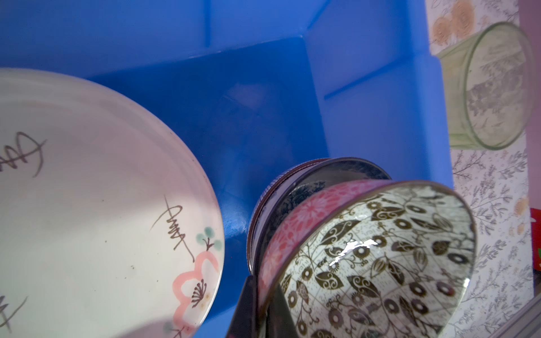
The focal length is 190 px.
The top bowl at (380, 257) and the cream flowered plate at (87, 190) sit about 20.1 cm from each other.
Between the cream flowered plate at (87, 190) and the surface at (300, 91), the lens is nearest to the cream flowered plate at (87, 190).
The distance between the lens and the top bowl at (380, 257) is 13.0 cm.
